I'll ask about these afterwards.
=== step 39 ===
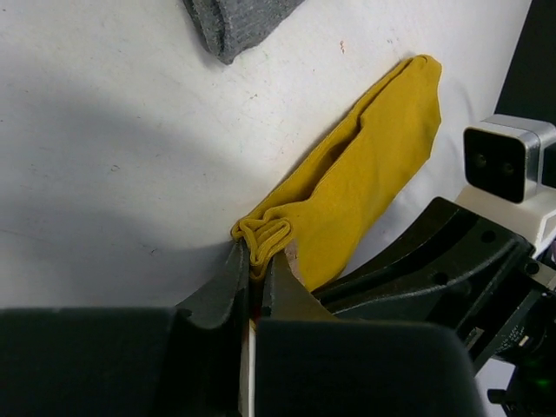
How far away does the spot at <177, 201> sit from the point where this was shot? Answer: 0.124 metres
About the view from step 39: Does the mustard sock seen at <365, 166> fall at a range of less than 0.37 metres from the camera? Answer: yep
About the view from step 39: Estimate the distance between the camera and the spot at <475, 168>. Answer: 0.212 metres
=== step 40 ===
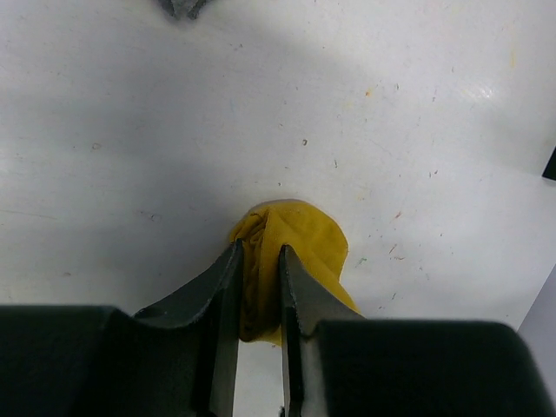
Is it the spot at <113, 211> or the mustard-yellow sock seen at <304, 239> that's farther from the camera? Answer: the mustard-yellow sock seen at <304, 239>
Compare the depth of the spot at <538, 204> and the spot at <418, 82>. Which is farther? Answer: the spot at <538, 204>
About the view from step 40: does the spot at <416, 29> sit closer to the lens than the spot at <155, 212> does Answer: nope
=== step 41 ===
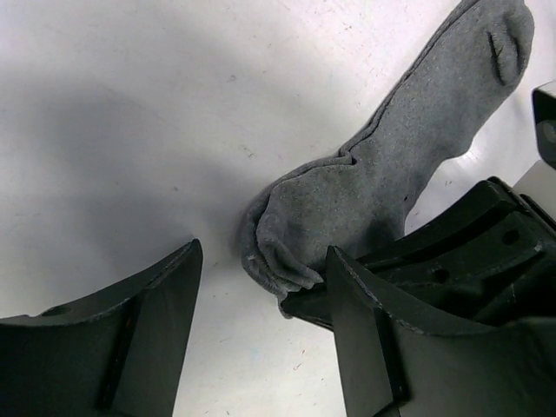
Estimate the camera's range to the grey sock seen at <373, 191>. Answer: 0.197 metres
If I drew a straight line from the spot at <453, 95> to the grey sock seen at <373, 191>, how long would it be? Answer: 0.073 metres
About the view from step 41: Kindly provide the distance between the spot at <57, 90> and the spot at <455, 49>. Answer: 0.189 metres
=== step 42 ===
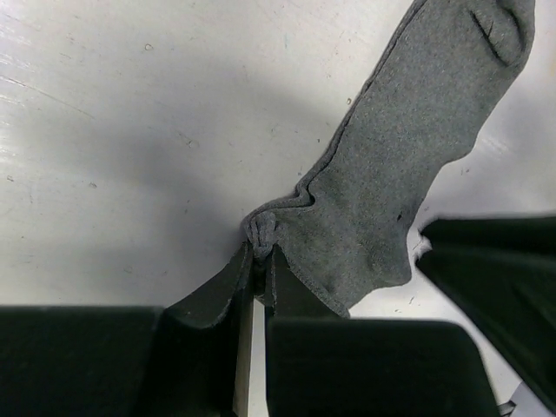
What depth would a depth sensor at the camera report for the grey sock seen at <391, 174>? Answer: 0.180 metres
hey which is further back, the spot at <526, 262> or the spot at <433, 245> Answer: the spot at <433, 245>
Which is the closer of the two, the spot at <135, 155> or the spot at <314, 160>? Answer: the spot at <135, 155>
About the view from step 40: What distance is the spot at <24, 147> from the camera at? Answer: 0.101 metres
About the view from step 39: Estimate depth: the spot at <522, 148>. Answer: 0.178 metres
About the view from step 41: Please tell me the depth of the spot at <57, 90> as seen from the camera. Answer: 0.101 metres
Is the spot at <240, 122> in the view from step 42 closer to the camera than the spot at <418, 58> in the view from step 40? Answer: yep
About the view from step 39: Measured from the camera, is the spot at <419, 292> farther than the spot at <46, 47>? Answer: yep
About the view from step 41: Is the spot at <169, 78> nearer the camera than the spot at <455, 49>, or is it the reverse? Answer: the spot at <169, 78>
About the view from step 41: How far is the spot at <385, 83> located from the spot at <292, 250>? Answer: 0.103 metres
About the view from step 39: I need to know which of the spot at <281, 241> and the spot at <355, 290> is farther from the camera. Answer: the spot at <355, 290>
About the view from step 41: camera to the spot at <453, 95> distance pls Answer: 0.197 metres
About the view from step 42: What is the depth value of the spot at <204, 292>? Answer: 0.090 metres
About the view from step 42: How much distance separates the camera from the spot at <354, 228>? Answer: 0.185 metres
